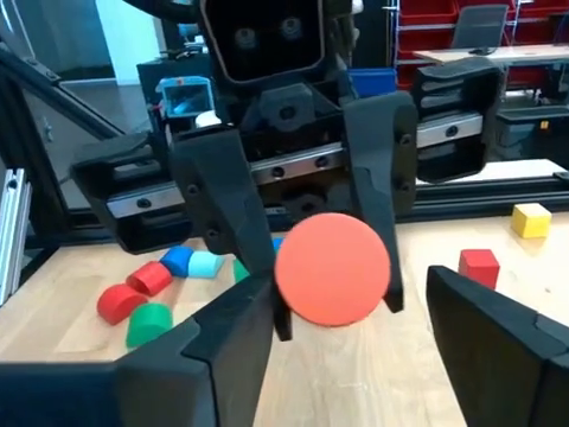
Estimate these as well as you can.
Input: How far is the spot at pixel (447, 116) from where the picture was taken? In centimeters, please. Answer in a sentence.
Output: The spot at pixel (447, 116) is at a depth of 16.4 centimeters.
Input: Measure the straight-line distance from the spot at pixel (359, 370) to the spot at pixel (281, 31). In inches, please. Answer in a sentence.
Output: The segment joining the spot at pixel (359, 370) and the spot at pixel (281, 31) has a length of 9.7 inches.
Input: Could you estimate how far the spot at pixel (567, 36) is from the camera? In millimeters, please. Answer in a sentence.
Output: Measured from the camera, the spot at pixel (567, 36) is 3214 millimeters away.
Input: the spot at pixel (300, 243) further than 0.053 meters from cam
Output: Yep.
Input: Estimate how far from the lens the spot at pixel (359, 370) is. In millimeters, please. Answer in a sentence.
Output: The spot at pixel (359, 370) is at a depth of 292 millimeters.
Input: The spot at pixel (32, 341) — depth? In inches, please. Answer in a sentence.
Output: From where the picture was taken, the spot at pixel (32, 341) is about 14.2 inches away.
